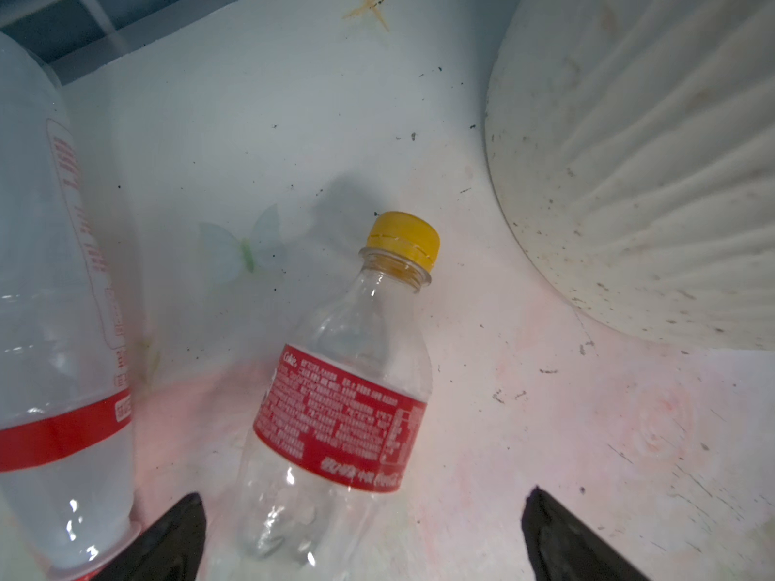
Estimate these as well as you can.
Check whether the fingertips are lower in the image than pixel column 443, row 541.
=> No.
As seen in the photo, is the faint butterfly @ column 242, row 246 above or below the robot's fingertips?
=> In the photo, the faint butterfly @ column 242, row 246 is above the robot's fingertips.
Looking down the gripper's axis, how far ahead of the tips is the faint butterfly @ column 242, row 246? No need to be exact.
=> I'd say 10 centimetres.
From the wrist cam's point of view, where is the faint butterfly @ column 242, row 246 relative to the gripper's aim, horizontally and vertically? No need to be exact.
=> Move 6 centimetres left and 4 centimetres up.
